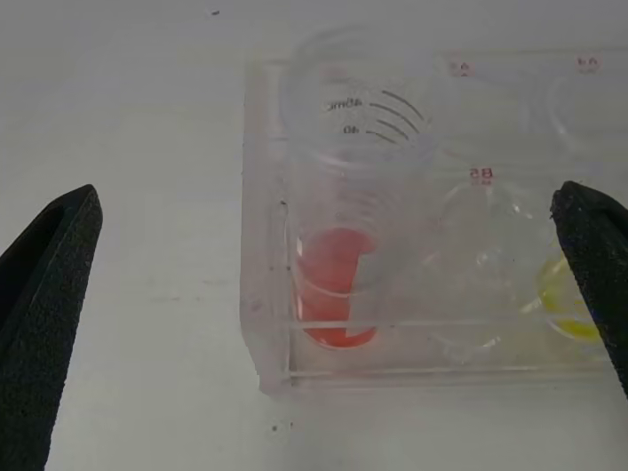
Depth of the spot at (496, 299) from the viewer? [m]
0.210

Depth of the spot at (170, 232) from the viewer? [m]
0.231

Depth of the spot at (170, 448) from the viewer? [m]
0.197

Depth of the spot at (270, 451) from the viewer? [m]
0.197

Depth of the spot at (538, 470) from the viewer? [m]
0.196

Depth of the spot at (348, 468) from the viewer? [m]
0.195

